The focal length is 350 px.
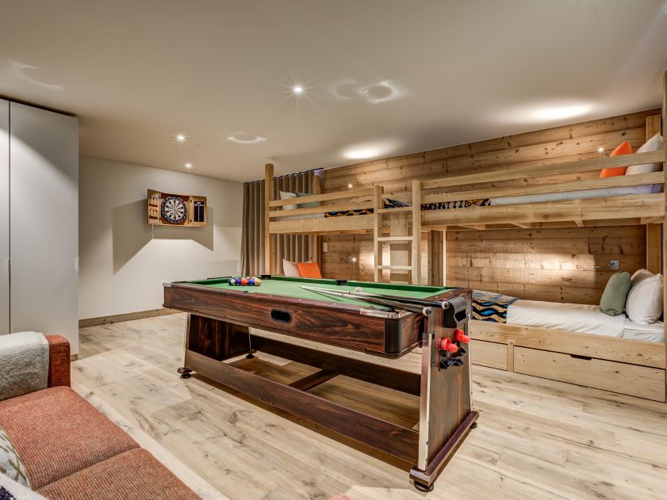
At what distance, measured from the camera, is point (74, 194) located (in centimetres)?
351

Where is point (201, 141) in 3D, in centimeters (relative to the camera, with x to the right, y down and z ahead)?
(-168, -137, 435)

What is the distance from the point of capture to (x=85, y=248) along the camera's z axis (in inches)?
193

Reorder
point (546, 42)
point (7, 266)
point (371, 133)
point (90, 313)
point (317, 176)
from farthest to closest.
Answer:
1. point (317, 176)
2. point (90, 313)
3. point (371, 133)
4. point (7, 266)
5. point (546, 42)

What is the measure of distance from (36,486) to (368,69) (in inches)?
115

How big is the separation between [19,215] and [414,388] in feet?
12.4

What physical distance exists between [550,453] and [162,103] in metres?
3.97

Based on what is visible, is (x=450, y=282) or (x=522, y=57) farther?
(x=450, y=282)

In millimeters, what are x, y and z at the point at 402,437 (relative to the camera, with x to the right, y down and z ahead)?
(346, 948, 1786)

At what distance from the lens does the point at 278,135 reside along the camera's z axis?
4.16 meters

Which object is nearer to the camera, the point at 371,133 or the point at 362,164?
the point at 371,133

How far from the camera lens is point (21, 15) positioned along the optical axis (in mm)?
1973

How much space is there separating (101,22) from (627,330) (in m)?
4.29

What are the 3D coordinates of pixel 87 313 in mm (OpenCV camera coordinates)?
(-3566, 919, 4923)

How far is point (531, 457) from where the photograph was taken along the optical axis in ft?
6.47

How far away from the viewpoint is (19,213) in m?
3.14

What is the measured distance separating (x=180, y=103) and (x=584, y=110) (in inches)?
154

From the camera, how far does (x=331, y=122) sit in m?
3.77

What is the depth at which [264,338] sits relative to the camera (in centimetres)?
333

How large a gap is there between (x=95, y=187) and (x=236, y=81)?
11.5 ft

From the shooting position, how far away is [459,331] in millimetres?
2006

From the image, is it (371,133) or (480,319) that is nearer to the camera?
(480,319)

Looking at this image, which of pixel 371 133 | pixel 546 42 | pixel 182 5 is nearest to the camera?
pixel 182 5
